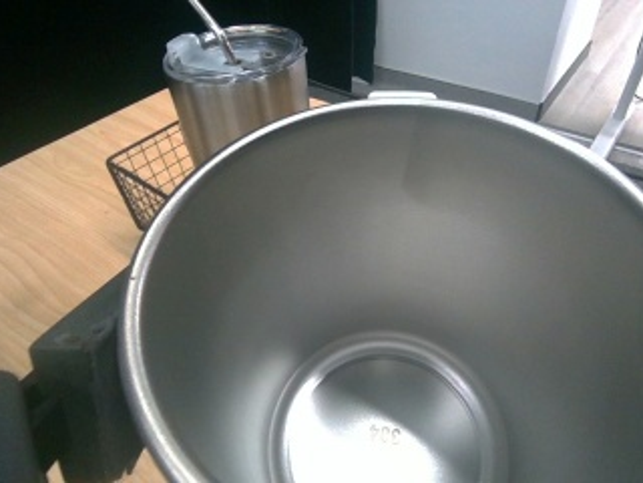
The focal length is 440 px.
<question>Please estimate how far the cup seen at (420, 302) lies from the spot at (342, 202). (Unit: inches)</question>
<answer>1.4 inches</answer>
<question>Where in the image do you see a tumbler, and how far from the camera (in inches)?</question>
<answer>(234, 85), 9.9 inches</answer>
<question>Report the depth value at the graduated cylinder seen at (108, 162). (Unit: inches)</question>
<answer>can't see any graduated cylinder</answer>
